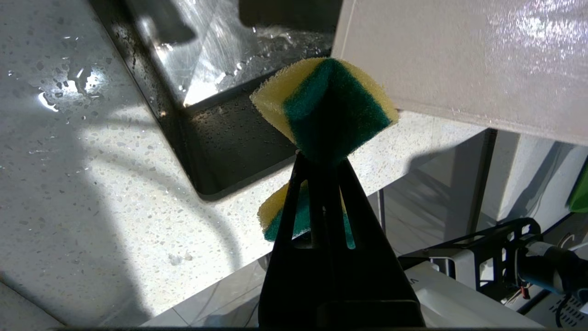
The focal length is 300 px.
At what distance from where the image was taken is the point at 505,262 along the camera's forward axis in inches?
23.38

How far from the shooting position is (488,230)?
60.0cm

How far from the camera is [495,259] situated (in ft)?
1.91

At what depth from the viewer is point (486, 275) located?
1.940 ft

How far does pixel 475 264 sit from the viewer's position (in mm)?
549

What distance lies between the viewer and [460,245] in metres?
0.55

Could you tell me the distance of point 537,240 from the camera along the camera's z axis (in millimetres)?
601

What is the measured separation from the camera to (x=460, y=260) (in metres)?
0.51
